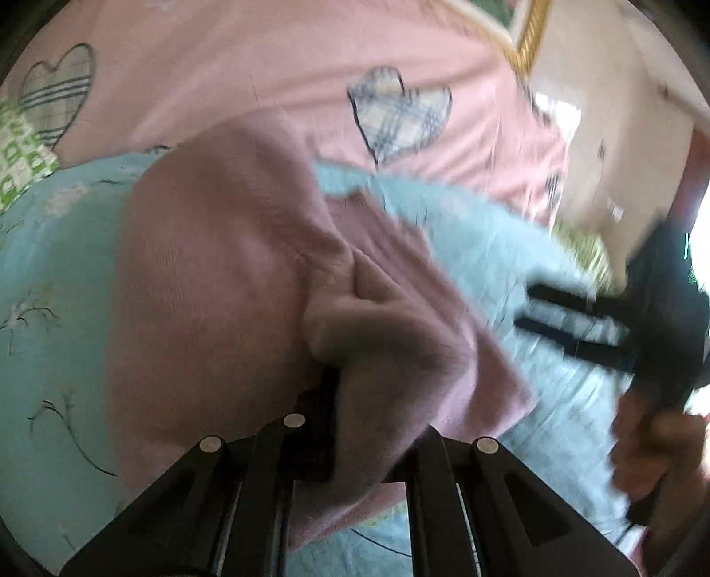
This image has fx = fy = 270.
Checking: how far is point (306, 475) from my camera right now? Tell me briefly.
0.069 metres or so.

What is the depth value of point (420, 460)? Tell me briefly.
0.062 metres from the camera.

Depth of point (446, 101) from the viewer? Tell me briefly.
Depth: 0.397 metres.

please estimate depth for point (257, 302)
Tell me briefly.
Approximately 0.130 metres.

Determine whether point (288, 313) is positioned at a distance of less than 0.2 metres from the camera. (yes/no)
Yes

